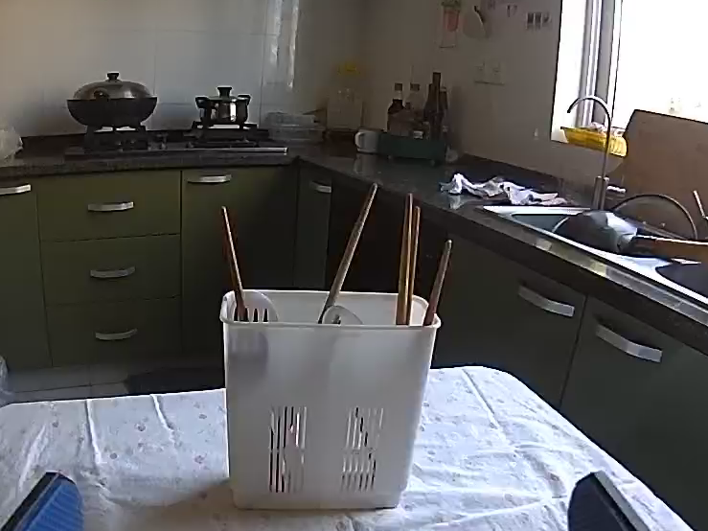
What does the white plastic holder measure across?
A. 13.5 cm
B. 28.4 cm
A. 13.5 cm
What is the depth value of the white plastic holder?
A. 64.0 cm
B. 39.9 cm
B. 39.9 cm
